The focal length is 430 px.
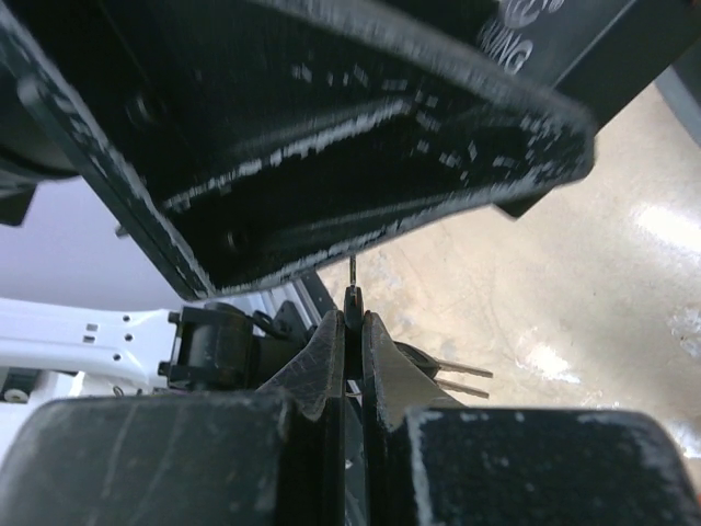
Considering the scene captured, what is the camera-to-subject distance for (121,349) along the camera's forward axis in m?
0.37

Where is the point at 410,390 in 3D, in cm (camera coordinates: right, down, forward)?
(0.9, 2.2, 8.0)

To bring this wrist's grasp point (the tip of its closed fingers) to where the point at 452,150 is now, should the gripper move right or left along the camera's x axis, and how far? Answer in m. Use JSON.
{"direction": "right", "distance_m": 0.019}

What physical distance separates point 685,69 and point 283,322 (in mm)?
441

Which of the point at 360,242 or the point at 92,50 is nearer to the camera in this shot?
the point at 92,50

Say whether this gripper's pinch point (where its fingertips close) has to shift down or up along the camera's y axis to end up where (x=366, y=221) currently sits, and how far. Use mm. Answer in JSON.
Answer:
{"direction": "up", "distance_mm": 28}

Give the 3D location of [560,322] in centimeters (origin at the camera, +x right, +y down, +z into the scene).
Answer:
(12.8, 3.4, 27.3)

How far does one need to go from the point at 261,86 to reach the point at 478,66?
0.04 metres

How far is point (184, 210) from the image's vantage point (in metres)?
0.08

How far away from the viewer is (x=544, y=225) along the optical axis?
300 mm

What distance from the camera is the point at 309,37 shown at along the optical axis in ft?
0.22

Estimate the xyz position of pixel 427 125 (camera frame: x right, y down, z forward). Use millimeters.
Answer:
(12, -26, 76)

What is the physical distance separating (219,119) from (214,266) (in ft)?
0.09

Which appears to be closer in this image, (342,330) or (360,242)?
(360,242)

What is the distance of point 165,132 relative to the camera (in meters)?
0.08

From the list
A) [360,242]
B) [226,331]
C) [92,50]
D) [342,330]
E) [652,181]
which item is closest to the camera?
[92,50]

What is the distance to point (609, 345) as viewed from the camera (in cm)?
24.5

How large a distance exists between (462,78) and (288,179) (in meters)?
0.04

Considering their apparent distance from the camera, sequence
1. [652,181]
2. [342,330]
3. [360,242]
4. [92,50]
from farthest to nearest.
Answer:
1. [652,181]
2. [342,330]
3. [360,242]
4. [92,50]

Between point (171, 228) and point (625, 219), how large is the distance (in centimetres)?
26.5

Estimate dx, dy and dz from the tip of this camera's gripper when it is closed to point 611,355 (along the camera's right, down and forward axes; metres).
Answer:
(0.145, 0.031, 0.094)

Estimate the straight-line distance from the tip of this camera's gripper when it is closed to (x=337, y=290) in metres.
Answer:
0.34

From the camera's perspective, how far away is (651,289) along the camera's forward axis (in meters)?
0.24

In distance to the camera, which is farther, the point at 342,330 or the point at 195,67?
the point at 342,330

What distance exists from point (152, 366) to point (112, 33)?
351mm

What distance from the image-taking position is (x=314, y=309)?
518 millimetres

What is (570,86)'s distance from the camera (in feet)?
0.26
